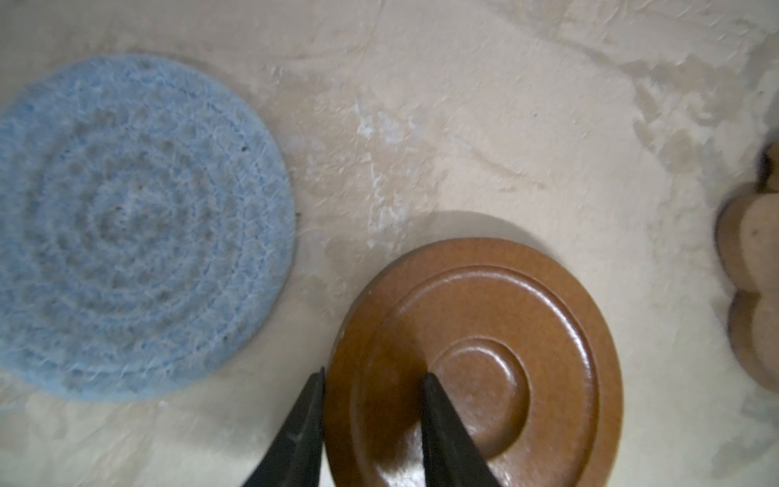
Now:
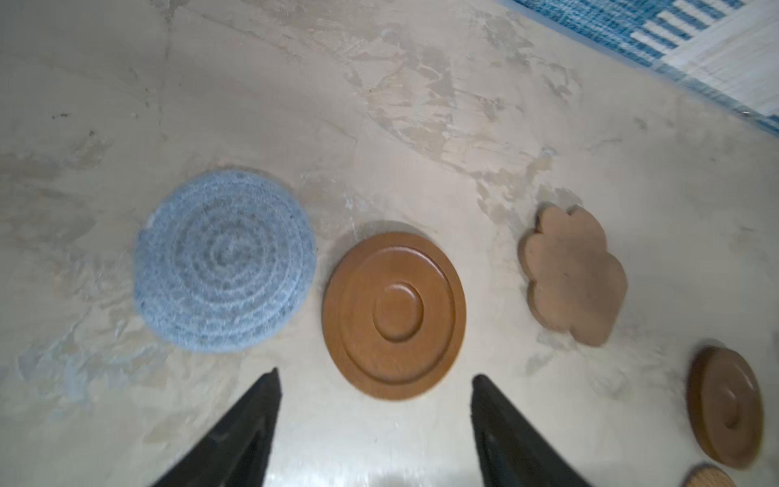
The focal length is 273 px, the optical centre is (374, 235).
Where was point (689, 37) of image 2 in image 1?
out of view
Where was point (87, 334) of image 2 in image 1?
out of view
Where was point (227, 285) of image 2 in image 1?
[119, 279]
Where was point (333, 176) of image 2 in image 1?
[335, 71]
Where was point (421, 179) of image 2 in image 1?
[515, 77]
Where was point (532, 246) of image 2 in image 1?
[757, 220]
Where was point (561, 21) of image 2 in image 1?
out of view
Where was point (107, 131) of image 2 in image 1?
out of view
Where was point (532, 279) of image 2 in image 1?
[746, 288]
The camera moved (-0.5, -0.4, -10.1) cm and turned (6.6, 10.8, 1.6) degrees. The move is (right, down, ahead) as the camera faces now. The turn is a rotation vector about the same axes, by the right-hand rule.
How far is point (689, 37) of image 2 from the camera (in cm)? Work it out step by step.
In image 1: out of view, so can't triangulate
Estimated depth ≈ 34.2 cm
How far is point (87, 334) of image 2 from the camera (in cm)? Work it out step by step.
In image 1: out of view, so can't triangulate
Estimated depth ≈ 15.2 cm
